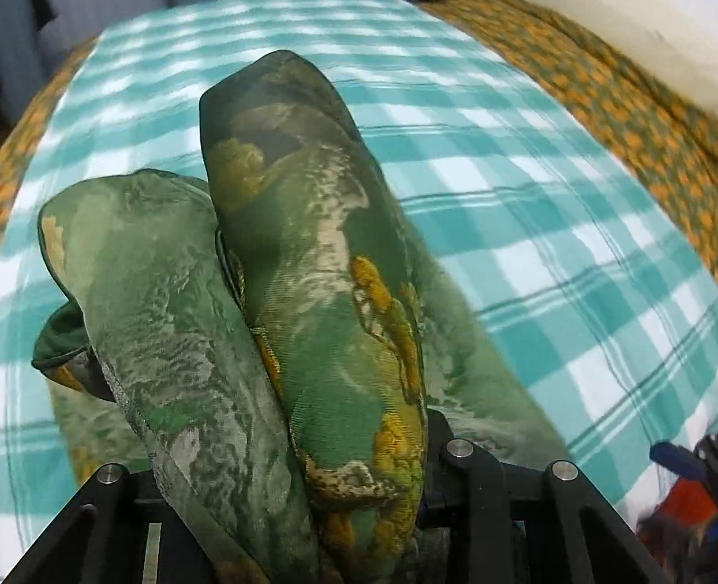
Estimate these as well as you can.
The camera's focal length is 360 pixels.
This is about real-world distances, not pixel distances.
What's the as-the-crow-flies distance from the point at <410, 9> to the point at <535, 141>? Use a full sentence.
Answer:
Measured point to point, the point at <410, 9> and the point at <535, 141> are 94 cm apart.
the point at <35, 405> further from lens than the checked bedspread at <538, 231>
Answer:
No
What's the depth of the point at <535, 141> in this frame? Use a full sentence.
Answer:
The point at <535, 141> sits 63 cm from the camera.
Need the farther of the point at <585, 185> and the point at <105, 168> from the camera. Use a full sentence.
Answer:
Between the point at <585, 185> and the point at <105, 168>, the one lying at greater depth is the point at <585, 185>.
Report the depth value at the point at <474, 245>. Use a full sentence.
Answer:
Looking through the camera, the point at <474, 245> is about 43 cm away.
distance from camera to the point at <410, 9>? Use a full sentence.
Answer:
The z-distance from the camera to the point at <410, 9> is 108 cm.
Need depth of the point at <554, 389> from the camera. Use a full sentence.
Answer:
From the viewpoint of this photo, the point at <554, 389> is 34 cm away.
